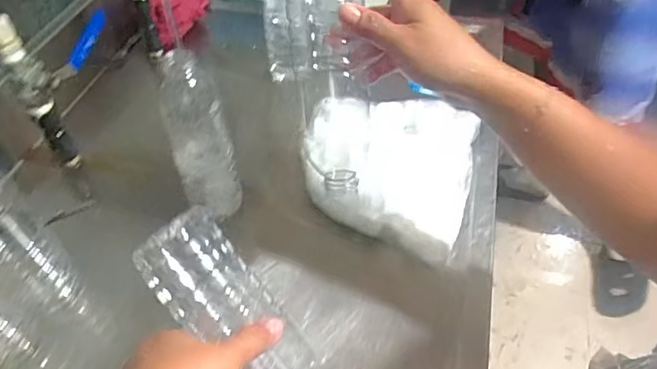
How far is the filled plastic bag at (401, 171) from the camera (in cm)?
61.8
